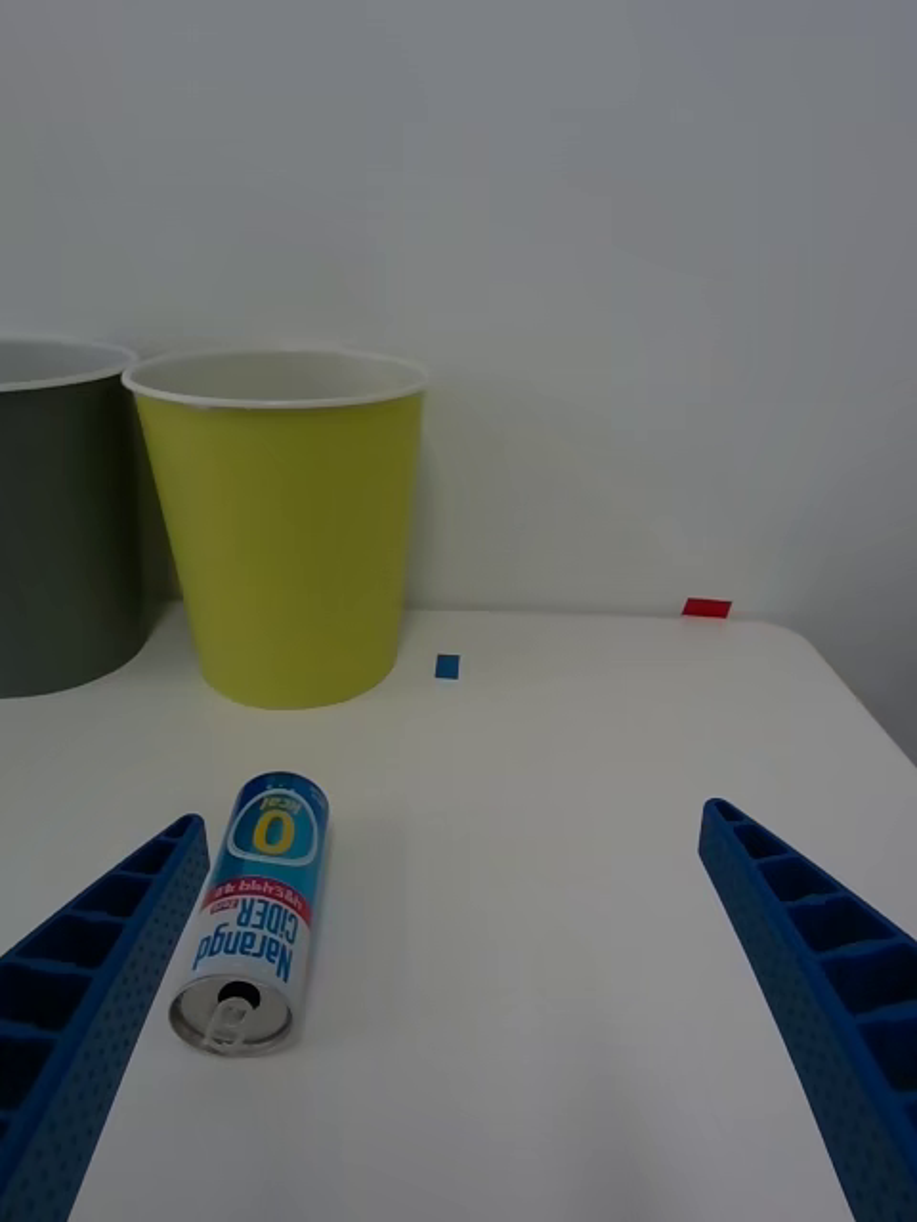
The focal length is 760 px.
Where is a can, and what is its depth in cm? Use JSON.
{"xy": [249, 919], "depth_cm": 32.6}
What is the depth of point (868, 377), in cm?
61.8
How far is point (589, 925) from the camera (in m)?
0.394
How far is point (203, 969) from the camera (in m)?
0.304
